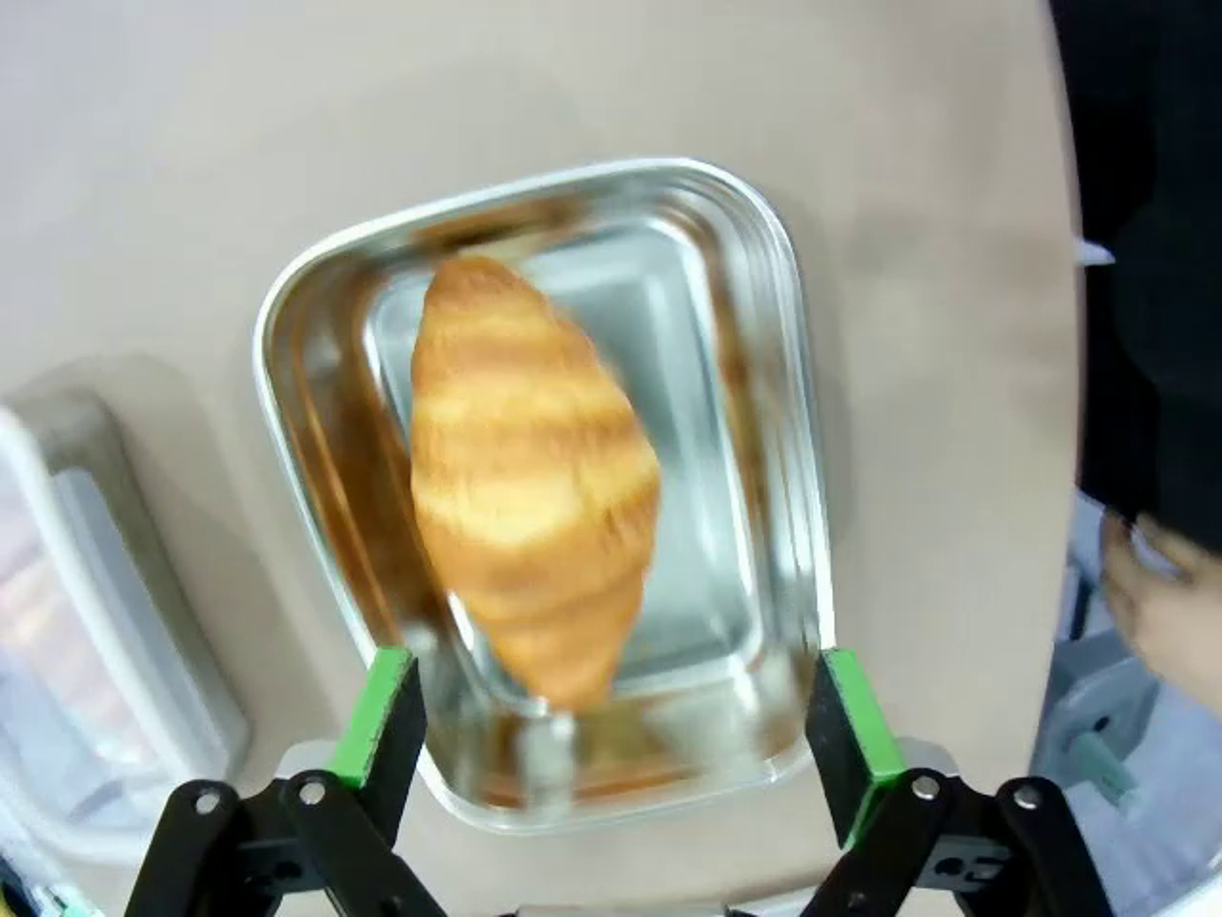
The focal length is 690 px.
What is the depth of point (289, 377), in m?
0.16
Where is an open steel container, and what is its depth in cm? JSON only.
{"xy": [764, 287], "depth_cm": 15.7}
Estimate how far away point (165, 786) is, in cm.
23.4
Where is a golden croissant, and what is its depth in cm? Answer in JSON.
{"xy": [531, 497], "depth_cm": 16.8}
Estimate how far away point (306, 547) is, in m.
0.22
